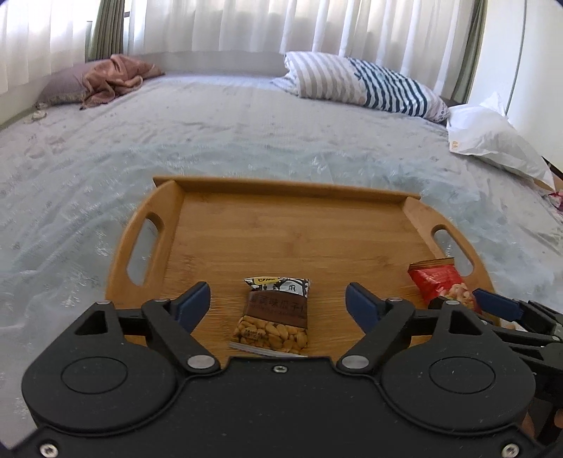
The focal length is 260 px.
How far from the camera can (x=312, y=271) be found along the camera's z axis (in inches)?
9.45

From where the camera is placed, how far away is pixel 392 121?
930 mm

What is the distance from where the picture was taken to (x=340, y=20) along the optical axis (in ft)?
3.845

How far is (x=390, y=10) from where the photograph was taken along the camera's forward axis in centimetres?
111.3

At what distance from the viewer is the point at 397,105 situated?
109.3 cm

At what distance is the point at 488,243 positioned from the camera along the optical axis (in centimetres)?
32.1

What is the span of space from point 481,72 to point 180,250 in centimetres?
193.0

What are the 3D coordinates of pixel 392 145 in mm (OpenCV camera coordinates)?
(305, -212, 655)

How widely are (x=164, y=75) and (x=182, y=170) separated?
125.0cm

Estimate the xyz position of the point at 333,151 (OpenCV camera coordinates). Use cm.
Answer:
(10.2, -14.0, 49.7)

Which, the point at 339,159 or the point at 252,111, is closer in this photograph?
the point at 339,159

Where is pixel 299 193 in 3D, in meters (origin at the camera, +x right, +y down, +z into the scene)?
(0.022, -0.037, 0.333)

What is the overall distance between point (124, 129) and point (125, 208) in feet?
1.180

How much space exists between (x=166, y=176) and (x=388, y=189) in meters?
0.329

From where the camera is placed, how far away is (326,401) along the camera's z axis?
0.152ft

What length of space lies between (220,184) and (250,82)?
1005mm

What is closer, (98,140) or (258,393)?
(258,393)

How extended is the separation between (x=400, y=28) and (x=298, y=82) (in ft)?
3.177

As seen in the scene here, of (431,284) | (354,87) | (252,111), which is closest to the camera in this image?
(431,284)

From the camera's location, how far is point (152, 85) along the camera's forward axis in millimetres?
940

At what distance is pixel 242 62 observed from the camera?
1319 mm

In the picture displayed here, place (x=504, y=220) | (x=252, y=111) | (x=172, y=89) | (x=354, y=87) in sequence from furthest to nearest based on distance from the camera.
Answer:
(x=354, y=87), (x=172, y=89), (x=252, y=111), (x=504, y=220)

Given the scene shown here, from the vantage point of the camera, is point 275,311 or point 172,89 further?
point 172,89
